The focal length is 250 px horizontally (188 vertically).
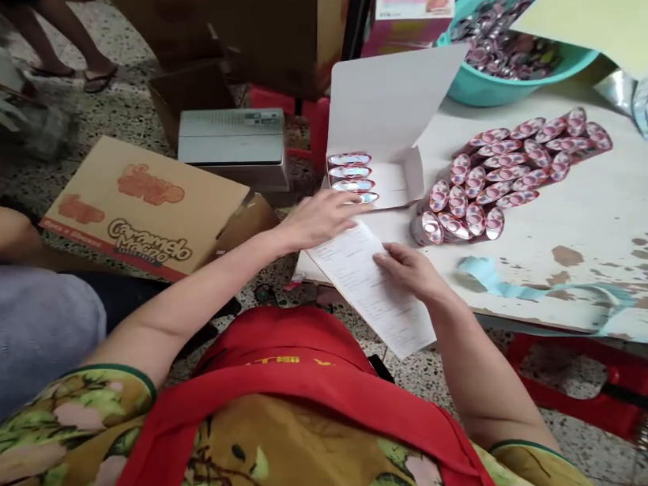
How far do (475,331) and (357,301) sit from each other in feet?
0.506

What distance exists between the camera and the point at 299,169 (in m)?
1.246

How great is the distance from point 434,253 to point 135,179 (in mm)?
702

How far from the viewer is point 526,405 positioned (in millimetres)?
284

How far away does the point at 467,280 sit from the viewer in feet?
1.955

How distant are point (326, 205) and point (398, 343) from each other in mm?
306

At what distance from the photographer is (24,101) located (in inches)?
41.64

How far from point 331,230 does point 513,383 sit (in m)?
0.317

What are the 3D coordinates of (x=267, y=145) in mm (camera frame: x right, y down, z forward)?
(-174, -379, 749)

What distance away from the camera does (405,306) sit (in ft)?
1.322

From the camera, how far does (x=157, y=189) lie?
0.513m

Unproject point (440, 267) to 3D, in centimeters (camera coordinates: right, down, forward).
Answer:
(26.2, 7.5, 59.7)

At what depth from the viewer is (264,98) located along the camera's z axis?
2.972ft

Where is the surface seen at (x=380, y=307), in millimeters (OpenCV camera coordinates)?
(87, 135, 395)

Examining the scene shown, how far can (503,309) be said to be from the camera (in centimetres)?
58.2

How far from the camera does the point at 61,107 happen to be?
1231 millimetres
